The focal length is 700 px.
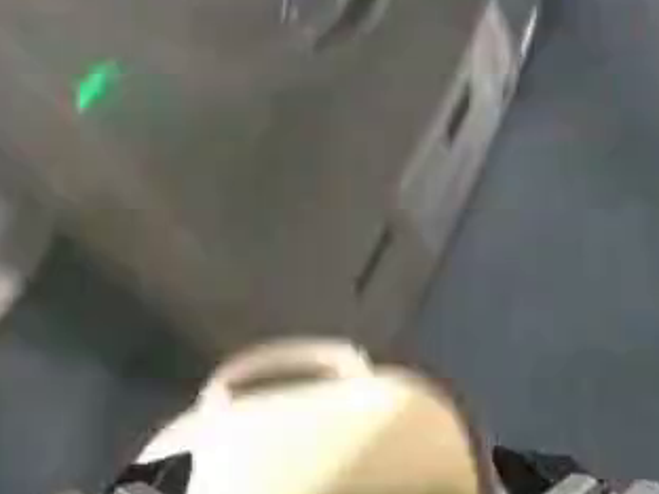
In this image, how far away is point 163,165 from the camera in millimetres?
466

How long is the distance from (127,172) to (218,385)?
149 mm

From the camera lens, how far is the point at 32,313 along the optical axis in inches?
38.91

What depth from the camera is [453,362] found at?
0.595 meters

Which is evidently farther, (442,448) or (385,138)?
(385,138)

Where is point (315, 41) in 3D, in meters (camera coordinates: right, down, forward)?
(-0.011, -0.156, 0.545)

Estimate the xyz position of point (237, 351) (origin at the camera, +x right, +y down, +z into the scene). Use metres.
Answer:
(-0.070, 0.080, 0.526)

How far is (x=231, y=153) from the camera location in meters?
0.503

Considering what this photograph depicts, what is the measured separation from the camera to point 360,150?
1.938 ft

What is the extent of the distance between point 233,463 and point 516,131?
17.76 inches

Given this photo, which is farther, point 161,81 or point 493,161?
point 493,161

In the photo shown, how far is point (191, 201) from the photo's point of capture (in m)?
0.483

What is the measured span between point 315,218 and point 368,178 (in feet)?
0.225

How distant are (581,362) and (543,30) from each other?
435 millimetres

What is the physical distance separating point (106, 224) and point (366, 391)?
195 mm

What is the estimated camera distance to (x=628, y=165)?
635mm

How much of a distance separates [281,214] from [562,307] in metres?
0.244

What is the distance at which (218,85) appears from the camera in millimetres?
487

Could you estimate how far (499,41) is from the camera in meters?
0.744

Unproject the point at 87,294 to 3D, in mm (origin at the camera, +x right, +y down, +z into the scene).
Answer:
(-333, 66, 950)

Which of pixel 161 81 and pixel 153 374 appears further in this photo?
pixel 153 374
